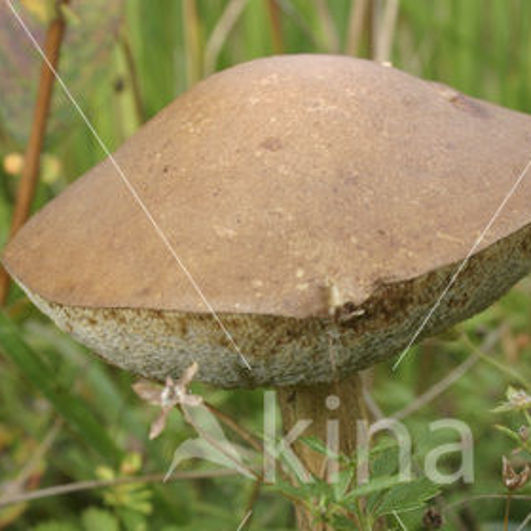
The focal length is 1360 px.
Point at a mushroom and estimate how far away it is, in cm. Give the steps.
Position in the image: (306, 260)
Edge pixels: (146, 374), (476, 101)
Span in pixels = √((476 − 146)² + (374 − 101)²) = 428 px
Physical span ≈ 6.1 cm
Depth = focal length × physical span ÷ span in pixels = 1360 × 6.1 ÷ 428 = 19.4 cm
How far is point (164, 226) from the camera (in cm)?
19.3
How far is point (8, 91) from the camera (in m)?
0.286
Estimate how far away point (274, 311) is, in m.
0.180
